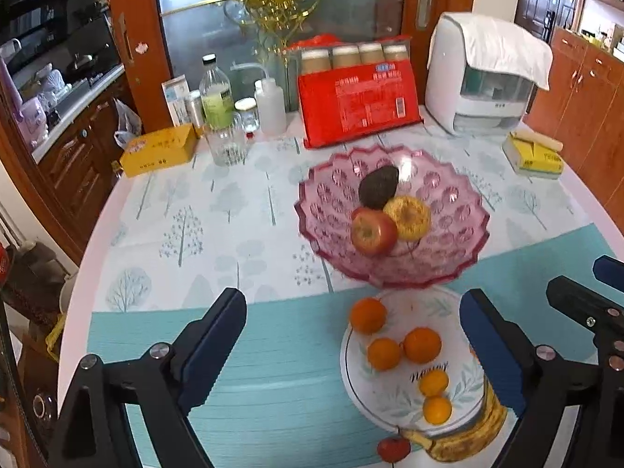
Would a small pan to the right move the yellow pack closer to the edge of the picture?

no

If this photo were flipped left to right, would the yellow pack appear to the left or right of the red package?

left

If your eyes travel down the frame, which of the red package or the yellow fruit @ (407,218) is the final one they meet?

the yellow fruit

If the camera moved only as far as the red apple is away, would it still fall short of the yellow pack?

yes

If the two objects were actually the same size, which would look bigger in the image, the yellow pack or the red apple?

the red apple

